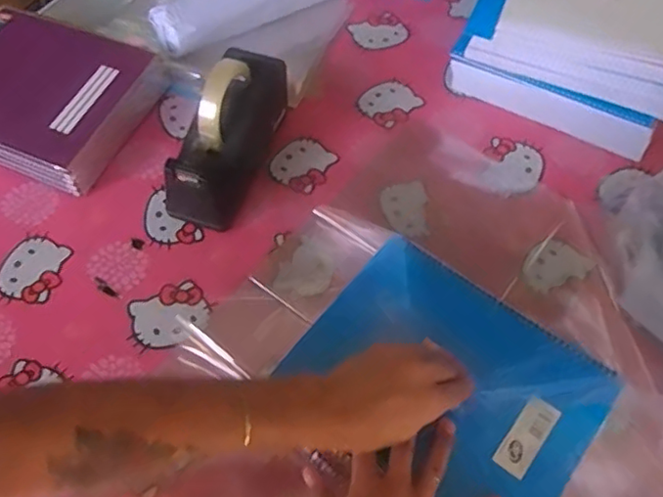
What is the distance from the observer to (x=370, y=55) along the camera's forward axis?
0.869m

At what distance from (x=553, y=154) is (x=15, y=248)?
66.0 cm

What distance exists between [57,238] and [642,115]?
70.6 centimetres

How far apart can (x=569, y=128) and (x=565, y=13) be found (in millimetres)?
146

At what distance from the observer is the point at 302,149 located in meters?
0.764

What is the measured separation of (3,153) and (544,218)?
647mm

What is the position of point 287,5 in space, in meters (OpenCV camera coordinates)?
(-0.065, -0.345, 0.859)

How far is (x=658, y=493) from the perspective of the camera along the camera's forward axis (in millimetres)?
559

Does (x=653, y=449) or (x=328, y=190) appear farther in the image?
(x=328, y=190)

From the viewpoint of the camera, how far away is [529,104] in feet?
2.593

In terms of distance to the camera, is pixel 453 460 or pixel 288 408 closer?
pixel 288 408

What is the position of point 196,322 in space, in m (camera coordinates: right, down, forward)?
(-0.146, 0.079, 0.636)

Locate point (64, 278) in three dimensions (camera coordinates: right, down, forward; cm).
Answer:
(-30.0, 3.3, 65.9)

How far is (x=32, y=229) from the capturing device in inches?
27.14

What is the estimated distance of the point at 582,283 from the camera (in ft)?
2.227

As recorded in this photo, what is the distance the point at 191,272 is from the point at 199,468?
0.212 meters

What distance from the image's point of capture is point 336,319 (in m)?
0.566

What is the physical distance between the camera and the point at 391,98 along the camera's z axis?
821 millimetres

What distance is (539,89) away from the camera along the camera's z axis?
0.771 m

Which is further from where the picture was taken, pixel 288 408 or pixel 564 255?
pixel 564 255

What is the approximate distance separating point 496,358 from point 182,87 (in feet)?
1.804

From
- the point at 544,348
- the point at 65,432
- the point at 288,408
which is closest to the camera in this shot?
the point at 65,432

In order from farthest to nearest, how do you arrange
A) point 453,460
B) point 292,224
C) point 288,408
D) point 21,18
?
point 21,18
point 292,224
point 453,460
point 288,408
